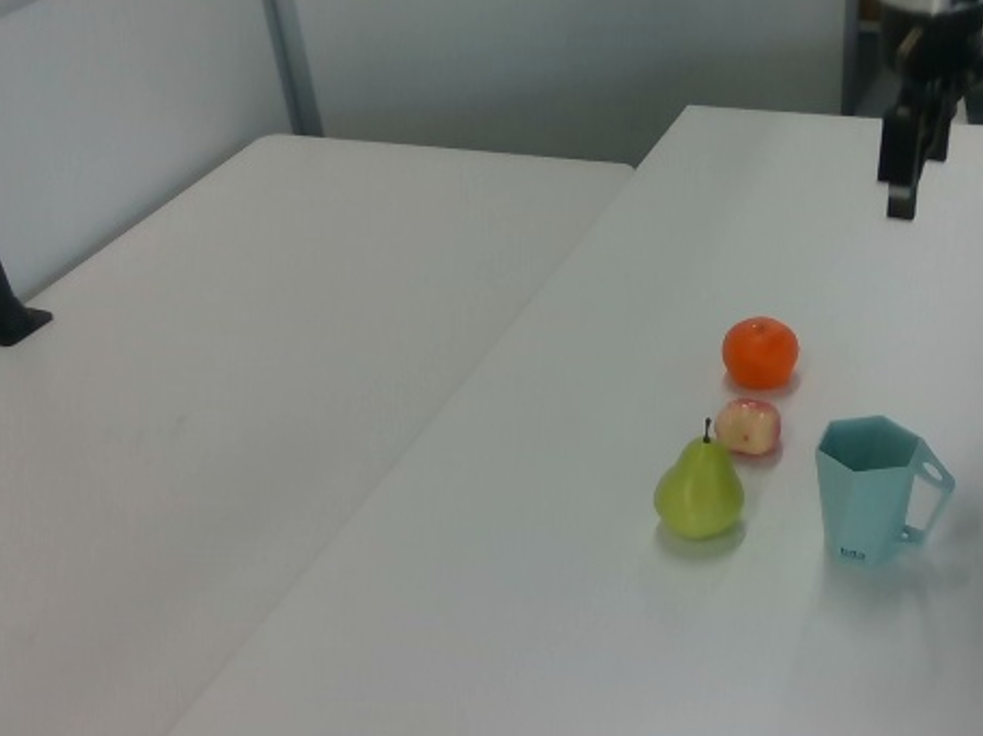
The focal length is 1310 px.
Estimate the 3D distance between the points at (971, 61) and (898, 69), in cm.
5.3
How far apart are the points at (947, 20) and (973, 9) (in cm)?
2.5
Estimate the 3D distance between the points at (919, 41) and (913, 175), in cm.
9.7
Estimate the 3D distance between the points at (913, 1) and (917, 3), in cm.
0.3
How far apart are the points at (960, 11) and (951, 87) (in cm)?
6.8
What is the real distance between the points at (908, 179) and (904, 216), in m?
0.05
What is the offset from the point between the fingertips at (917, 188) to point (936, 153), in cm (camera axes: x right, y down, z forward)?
2.1, -3.3, 2.1
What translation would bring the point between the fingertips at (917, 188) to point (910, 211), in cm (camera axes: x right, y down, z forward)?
-1.5, 2.7, -4.1
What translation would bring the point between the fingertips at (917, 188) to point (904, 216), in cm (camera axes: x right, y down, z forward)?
-2.0, 3.1, -4.4
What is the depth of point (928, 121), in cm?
99.5
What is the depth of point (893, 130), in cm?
96.7
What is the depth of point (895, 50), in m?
0.96
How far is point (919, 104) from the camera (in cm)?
97.5
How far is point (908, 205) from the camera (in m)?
1.03
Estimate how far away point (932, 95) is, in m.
0.99
